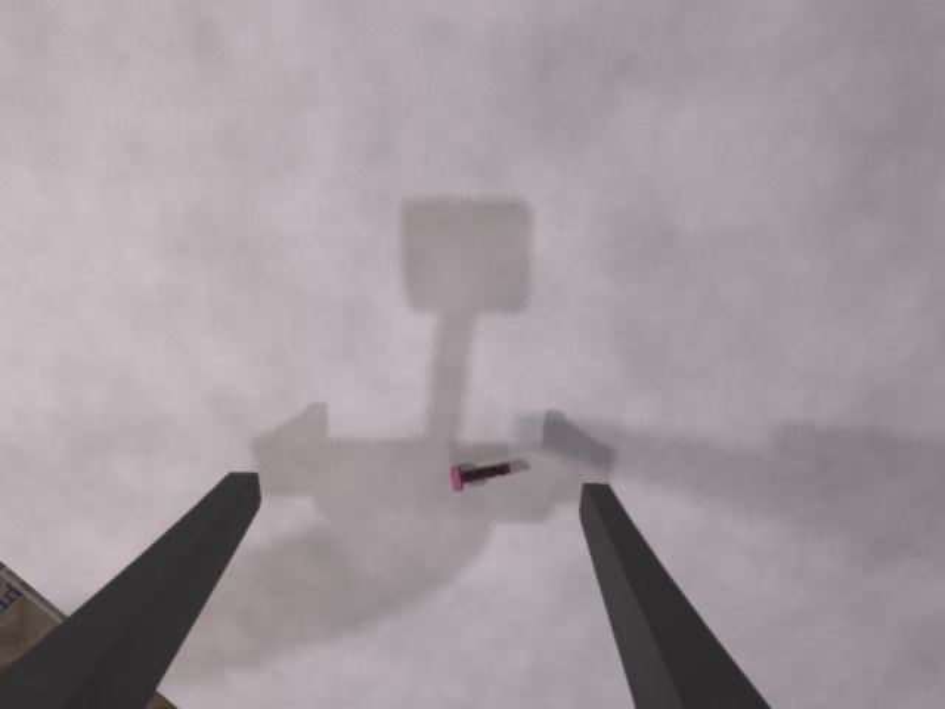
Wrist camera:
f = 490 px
**Question:** remaining TCP advance to the bolt?
**Answer:** Around 6.9 cm forward.

**Question:** how far till the fingertips are even with the spot at (496, 445)
**Answer:** Around 7.7 cm to go.

**Question:** How far are the gripper fingertips from the spot at (829, 87)?
**Answer:** roughly 20.5 cm

**Question:** Self-check: in my camera frame, up or down to aim at the spot at (121, 365)?
**Answer:** It has to go up to point at the spot at (121, 365).

**Question:** Give the along-axis distance from the fingertip plane to the spot at (121, 365).
**Answer:** That'd be 7.7 cm.

**Question:** Compared with the jaws, is the bolt on the left or the right?
**Answer:** Right, no doubt.

